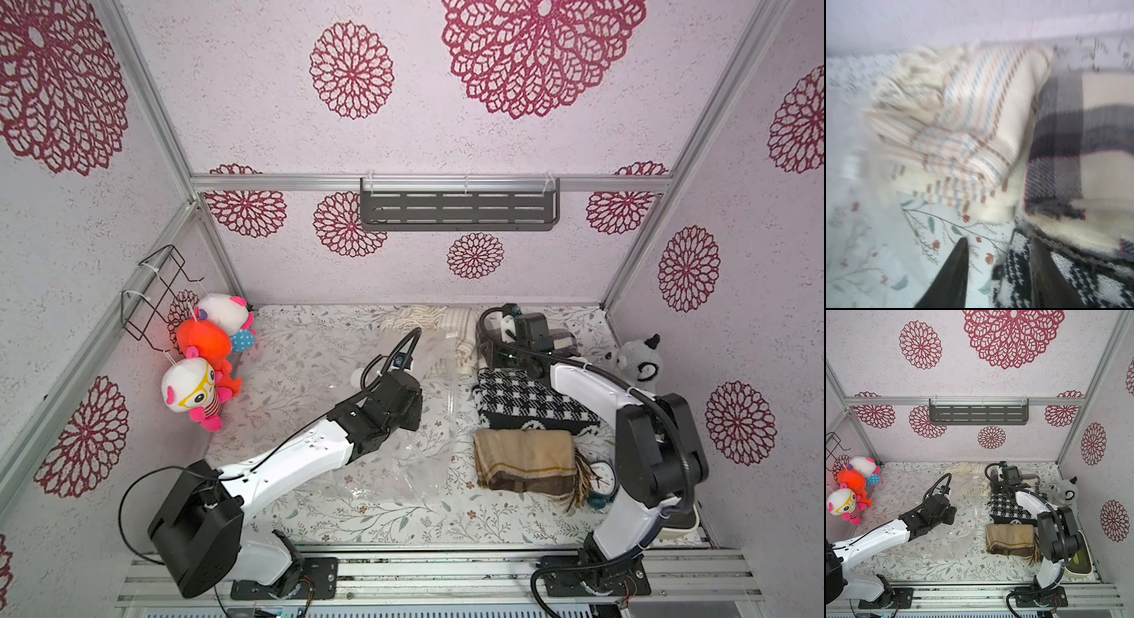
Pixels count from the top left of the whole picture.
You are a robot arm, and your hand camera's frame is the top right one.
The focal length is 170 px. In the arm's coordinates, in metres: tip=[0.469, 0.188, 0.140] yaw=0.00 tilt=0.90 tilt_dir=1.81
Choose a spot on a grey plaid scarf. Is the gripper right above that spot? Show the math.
Grey plaid scarf: at (1128, 138)
Going straight down, the gripper lands at: (1024, 241)
Offset right in the picture ≈ 0.102 m
Offset up in the picture ≈ 0.081 m
Picture right, in the arm's axes = (cos(yaw), sin(yaw)) = (cos(0.00), sin(0.00)) = (1.000, 0.000)
Picture up, in the arm's axes = (-sin(yaw), cos(yaw)) = (0.000, 1.000)
Move = offset right × picture right + offset up × picture up = 0.102 × (1.000, 0.000) + 0.081 × (0.000, 1.000) = (0.102, 0.081) m
Target = tip + move = (0.469, 0.188) + (0.102, 0.081) = (0.571, 0.269) m
Distance to move = √(0.102² + 0.081²) = 0.130 m
Lined up (within 0.02 m)? 0.130 ≥ 0.02, so no
